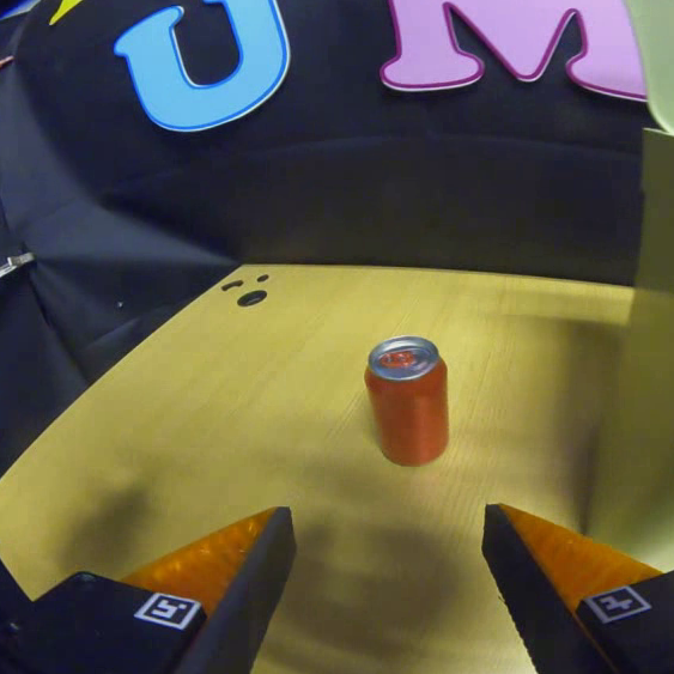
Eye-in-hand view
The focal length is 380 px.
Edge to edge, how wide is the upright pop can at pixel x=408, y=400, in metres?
0.058 m
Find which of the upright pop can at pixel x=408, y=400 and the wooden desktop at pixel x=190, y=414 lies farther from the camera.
the wooden desktop
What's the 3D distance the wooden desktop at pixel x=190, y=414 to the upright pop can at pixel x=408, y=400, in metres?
0.319 m
